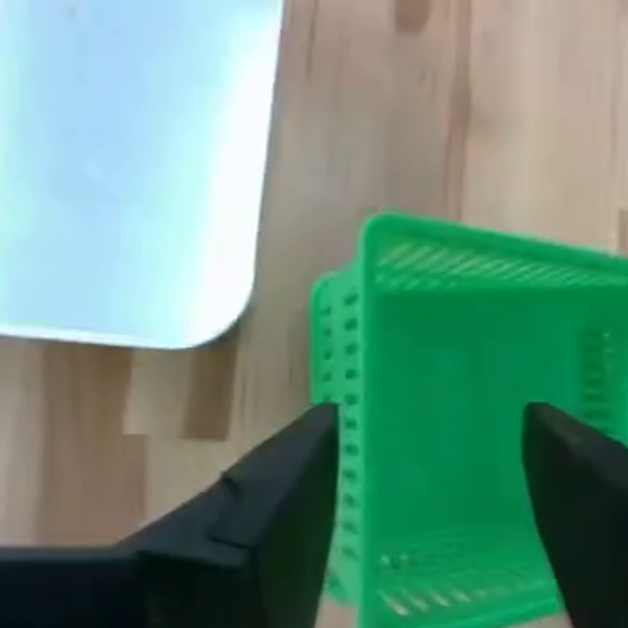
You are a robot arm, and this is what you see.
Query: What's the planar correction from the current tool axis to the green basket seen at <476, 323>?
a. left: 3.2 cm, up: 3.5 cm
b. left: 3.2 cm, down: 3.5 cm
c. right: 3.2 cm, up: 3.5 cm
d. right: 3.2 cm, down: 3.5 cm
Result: d.
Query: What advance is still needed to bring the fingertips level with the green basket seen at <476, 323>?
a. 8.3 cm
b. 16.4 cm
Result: b.
